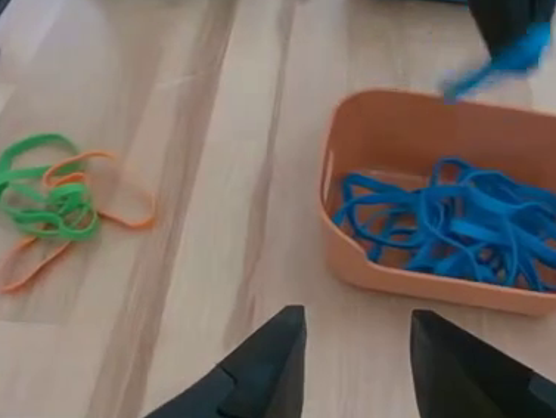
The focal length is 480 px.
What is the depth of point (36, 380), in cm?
22.9
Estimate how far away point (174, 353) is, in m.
0.240
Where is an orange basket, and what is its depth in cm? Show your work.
Pixel: (397, 129)
Edges: (467, 305), (499, 106)
Apparent size = √((499 - 467)² + (305 - 106)²) = 202 px
Physical size ≈ 11.1 cm
Depth = focal length × physical size / apparent size = 480 × 11.1 / 202 = 26.4 cm
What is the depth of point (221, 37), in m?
0.372
